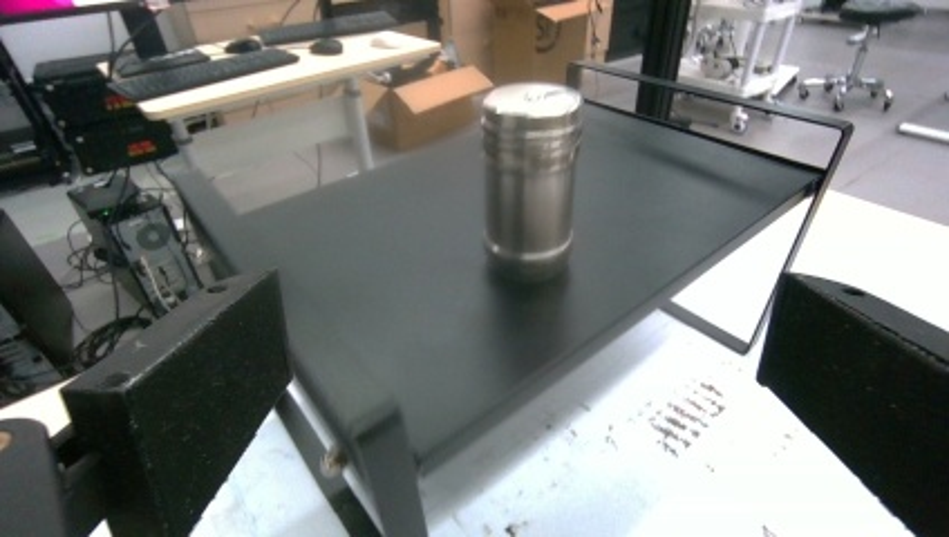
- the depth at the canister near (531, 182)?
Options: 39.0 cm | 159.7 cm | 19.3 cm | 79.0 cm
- 19.3 cm
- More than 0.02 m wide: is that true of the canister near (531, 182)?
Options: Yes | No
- Yes
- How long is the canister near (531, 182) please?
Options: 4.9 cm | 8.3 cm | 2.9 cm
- 8.3 cm
